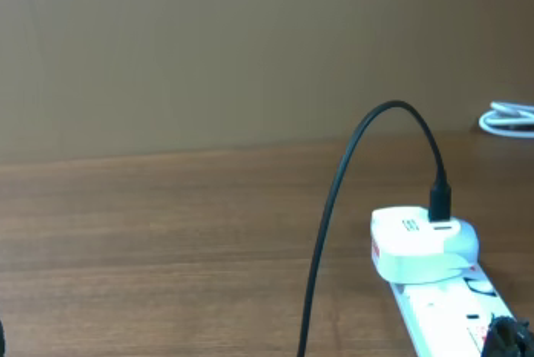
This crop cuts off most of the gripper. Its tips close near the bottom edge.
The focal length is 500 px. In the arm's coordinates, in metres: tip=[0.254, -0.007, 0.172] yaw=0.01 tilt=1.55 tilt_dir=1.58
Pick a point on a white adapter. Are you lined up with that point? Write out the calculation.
White adapter: at (423, 252)
Spot straight below the gripper: below the picture
Offset right in the picture ≈ 0.109 m
Offset up in the picture ≈ 0.201 m
Picture right, in the arm's axes = (cos(yaw), sin(yaw)) = (cos(0.01), sin(0.01)) = (1.000, 0.010)
Picture up, in the arm's axes = (-sin(yaw), cos(yaw)) = (-0.010, 1.000)
Move = offset right * picture right + offset up * picture up = 0.109 * (1.000, 0.010) + 0.201 * (-0.010, 1.000) = (0.107, 0.202) m
Target = tip + move = (0.254, -0.007) + (0.107, 0.202) = (0.361, 0.195) m
Distance to move = sqrt(0.107^2 + 0.202^2) = 0.229 m
Lined up (within 0.02 m)? 0.229 >= 0.02, so no
